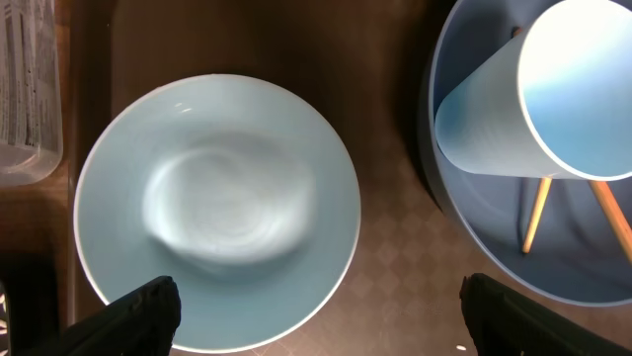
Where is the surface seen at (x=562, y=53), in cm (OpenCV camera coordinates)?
(11.6, -5.9, 15.0)

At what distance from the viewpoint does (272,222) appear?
18.6 centimetres

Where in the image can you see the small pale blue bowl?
(218, 207)

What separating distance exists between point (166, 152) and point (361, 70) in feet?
0.416

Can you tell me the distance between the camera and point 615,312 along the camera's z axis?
22.9cm

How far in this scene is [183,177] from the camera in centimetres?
17.9

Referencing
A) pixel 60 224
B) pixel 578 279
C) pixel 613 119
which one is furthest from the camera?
pixel 578 279

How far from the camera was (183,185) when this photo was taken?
17.9 cm

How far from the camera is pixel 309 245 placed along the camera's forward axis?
0.177 m

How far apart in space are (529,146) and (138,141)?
0.566ft

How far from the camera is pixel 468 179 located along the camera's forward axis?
0.685 feet

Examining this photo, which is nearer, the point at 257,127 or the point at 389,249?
the point at 257,127

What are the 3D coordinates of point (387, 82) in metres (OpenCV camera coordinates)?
(0.045, -0.062, 0.207)

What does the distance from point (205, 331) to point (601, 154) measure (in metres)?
0.199

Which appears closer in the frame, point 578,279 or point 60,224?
point 60,224

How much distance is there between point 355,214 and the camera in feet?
0.494

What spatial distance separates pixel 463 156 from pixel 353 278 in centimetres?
9.5

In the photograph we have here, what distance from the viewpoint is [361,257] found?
196mm
